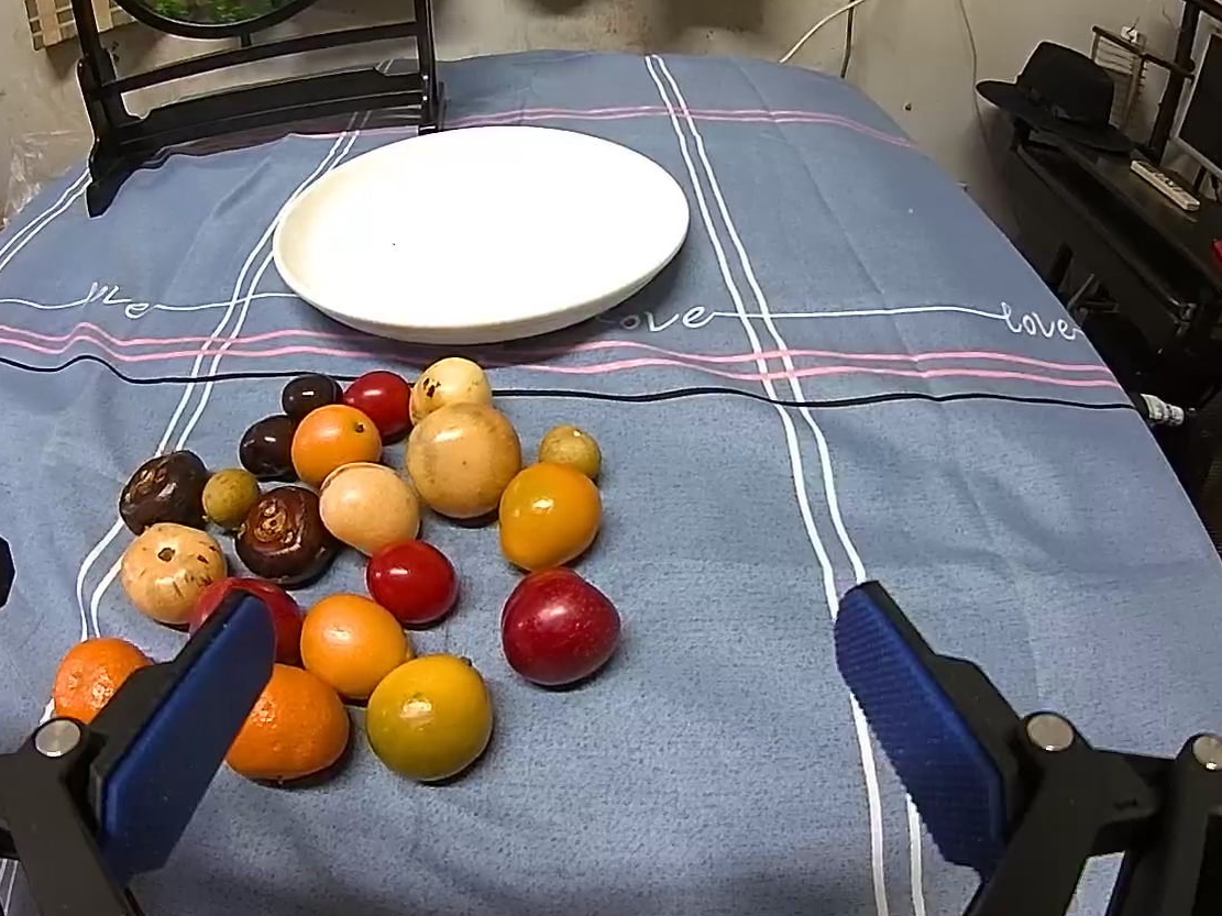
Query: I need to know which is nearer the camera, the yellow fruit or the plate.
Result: the yellow fruit
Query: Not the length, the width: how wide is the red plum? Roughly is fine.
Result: 38 millimetres
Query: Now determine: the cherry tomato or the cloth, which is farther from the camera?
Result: the cloth
